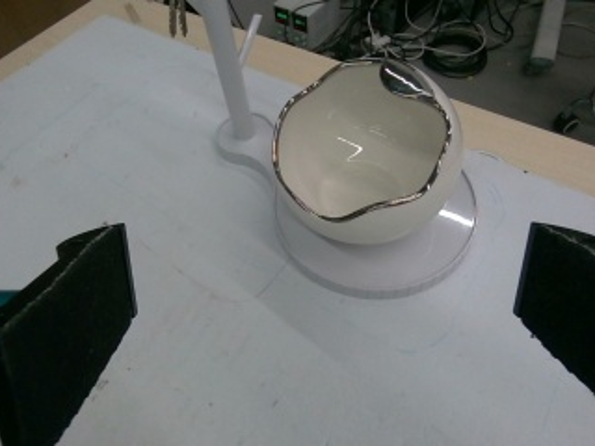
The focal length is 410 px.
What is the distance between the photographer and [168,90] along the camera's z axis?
0.464 m

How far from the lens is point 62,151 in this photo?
1.389ft

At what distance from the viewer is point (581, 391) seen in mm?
267

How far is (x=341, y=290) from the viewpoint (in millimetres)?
310

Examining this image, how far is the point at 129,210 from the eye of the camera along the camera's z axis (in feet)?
1.220

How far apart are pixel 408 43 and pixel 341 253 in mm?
1414

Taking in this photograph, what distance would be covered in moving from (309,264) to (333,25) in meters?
1.476

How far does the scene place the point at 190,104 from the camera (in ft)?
1.466

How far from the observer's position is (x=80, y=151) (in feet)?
1.381

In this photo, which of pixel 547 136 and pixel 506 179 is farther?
pixel 547 136

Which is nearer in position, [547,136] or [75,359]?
[75,359]

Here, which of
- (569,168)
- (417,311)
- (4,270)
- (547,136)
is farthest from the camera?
(547,136)

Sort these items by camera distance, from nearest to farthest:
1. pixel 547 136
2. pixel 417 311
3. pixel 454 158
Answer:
pixel 454 158, pixel 417 311, pixel 547 136

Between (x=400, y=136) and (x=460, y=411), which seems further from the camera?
(x=400, y=136)

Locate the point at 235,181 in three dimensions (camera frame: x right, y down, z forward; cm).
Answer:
(-5.9, -4.0, 38.1)

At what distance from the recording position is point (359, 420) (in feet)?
0.868

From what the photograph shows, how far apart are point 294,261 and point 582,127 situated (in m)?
1.280

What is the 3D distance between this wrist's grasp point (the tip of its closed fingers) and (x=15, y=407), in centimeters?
7.5

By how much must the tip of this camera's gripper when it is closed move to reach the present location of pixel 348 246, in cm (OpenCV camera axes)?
(3.5, 1.1, 20.0)

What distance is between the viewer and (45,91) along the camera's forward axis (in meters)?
0.485

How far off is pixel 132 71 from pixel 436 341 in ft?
1.489

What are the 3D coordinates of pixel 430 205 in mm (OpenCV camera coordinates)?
(85, -11, 262)

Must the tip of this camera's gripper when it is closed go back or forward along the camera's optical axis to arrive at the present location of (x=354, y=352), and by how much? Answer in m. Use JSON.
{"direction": "forward", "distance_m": 0.176}

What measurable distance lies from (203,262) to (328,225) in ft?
0.403

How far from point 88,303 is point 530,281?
9.2 centimetres

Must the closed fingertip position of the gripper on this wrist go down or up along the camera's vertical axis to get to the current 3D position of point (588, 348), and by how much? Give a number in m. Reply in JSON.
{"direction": "down", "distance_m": 0.017}

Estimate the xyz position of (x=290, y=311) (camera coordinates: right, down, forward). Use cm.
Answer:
(-0.5, 6.7, 30.8)
